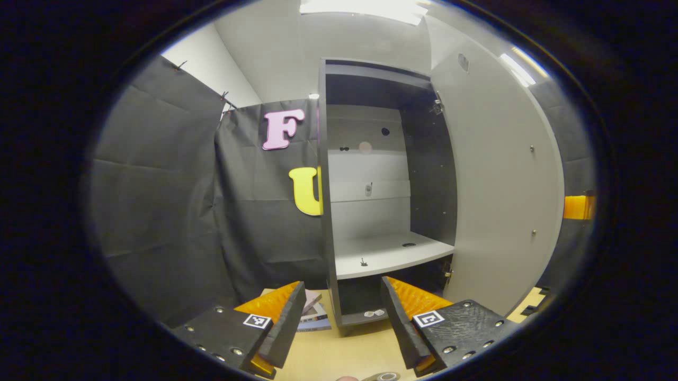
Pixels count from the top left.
### Please report the distance between the lens and the spot at (399, 103).
24.7 inches.

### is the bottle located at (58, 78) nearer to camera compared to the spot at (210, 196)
I can't see the bottle here.

### Can you see a cabinet?
Yes.

